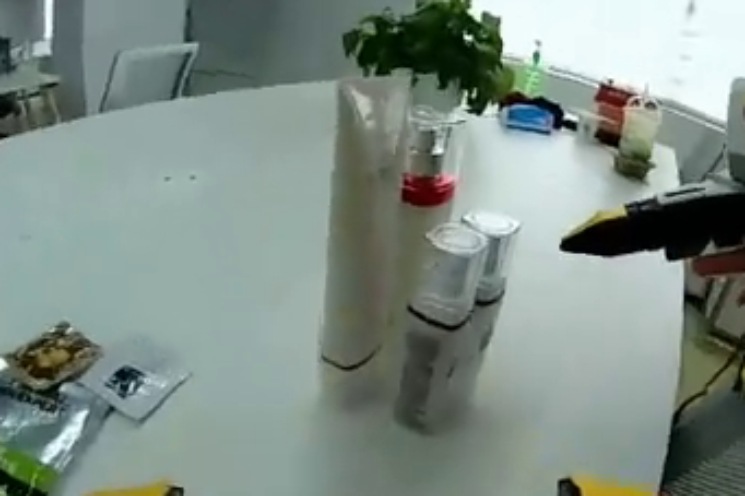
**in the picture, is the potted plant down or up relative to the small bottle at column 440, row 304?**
up

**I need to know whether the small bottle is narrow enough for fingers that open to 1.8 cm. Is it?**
no

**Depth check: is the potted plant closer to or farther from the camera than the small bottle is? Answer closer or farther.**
farther

